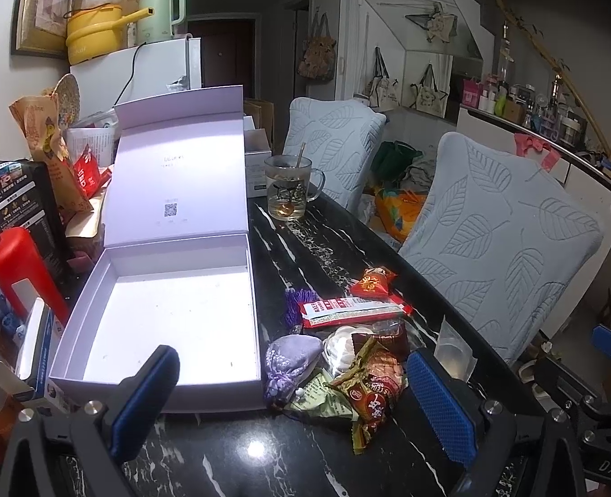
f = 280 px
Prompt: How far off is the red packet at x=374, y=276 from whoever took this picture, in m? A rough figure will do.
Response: Roughly 0.35 meters from the viewpoint.

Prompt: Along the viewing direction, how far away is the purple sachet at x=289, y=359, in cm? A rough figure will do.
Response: The camera is 24 centimeters from the purple sachet at x=289, y=359.

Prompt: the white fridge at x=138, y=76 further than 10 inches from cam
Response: yes

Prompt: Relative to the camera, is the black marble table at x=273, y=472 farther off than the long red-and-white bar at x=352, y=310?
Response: no

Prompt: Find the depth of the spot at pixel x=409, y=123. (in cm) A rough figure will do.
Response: Maybe 212 centimeters.

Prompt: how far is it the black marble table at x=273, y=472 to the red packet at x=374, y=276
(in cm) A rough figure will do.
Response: ~26 centimeters

